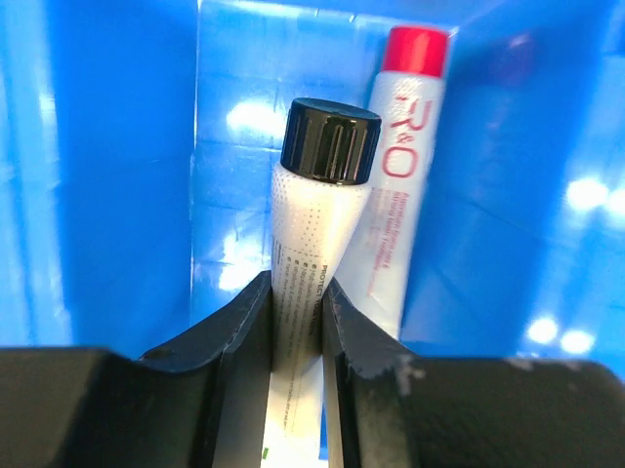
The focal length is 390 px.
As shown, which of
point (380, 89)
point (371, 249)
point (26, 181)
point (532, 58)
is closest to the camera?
point (26, 181)

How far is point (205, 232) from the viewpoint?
21.6cm

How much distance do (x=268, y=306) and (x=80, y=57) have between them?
88 millimetres

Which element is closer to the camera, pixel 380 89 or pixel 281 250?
pixel 281 250

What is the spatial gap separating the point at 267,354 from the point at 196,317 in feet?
0.473

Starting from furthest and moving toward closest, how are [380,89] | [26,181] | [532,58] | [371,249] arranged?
[371,249]
[380,89]
[532,58]
[26,181]

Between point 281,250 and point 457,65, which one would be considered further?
point 457,65

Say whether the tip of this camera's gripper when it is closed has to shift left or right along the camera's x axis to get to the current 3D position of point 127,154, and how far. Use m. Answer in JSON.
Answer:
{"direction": "left", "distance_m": 0.061}

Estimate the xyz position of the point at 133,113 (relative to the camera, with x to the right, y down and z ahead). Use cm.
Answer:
(-6.4, -4.5, 13.8)

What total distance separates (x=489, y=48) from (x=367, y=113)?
7.9cm

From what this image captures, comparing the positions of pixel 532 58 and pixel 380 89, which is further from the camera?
pixel 380 89

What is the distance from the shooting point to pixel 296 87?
191 mm

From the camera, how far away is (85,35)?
0.108 metres

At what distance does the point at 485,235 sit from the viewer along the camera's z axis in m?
0.143

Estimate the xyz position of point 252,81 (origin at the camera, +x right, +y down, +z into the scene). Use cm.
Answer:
(-2.9, -7.9, 19.1)

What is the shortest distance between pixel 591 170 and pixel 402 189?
0.274 feet

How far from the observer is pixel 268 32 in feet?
0.604

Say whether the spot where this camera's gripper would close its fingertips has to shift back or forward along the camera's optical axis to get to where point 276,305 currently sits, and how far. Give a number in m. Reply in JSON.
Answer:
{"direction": "back", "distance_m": 0.022}

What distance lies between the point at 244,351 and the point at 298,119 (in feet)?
0.202

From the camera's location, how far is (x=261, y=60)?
0.188 metres

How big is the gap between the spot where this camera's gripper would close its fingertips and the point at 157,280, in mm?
71

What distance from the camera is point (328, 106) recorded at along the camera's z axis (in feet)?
0.356

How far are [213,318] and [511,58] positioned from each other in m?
0.134

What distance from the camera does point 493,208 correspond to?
14.0cm

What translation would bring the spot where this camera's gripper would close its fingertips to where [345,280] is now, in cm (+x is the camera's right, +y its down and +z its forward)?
(2.3, 0.5, 5.4)

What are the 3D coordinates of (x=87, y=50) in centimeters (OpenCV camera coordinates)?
(-6.4, -5.4, 10.9)

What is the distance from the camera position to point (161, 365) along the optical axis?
0.039m
